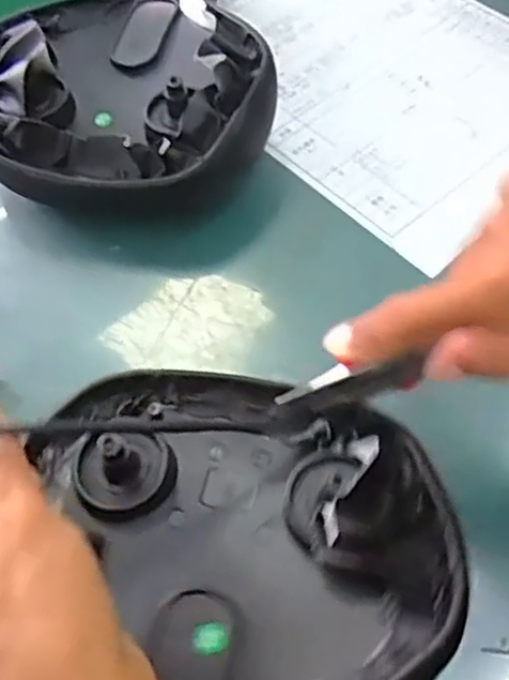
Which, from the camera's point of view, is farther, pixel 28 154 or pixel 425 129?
pixel 425 129

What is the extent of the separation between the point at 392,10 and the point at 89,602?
1.597 feet

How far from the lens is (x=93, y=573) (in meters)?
0.217

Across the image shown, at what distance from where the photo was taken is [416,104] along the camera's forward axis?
489mm

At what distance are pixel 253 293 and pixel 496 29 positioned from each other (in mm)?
283

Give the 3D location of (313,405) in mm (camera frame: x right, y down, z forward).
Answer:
(25, 28, 320)

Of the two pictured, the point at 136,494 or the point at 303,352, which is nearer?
the point at 136,494

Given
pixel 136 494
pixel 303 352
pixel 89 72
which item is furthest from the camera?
pixel 89 72

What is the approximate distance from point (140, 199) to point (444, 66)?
0.762 feet

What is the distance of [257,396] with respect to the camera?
0.336 m

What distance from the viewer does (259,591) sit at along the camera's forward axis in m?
0.284

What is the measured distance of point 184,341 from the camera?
0.408 meters

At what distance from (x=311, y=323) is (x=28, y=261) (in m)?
0.172

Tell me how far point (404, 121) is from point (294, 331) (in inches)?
6.91

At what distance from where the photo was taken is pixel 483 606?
41.5 cm

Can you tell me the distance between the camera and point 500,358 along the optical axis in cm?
26.5

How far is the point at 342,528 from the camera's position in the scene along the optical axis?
0.877 feet

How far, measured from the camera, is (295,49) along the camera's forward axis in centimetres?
52.5

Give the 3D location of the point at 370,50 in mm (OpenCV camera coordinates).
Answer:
(81, -204, 516)

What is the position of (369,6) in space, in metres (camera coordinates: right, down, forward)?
(0.085, -0.250, 0.548)

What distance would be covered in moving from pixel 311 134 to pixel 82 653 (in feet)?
1.189

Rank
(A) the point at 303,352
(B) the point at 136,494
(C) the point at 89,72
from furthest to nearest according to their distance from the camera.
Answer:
(C) the point at 89,72, (A) the point at 303,352, (B) the point at 136,494
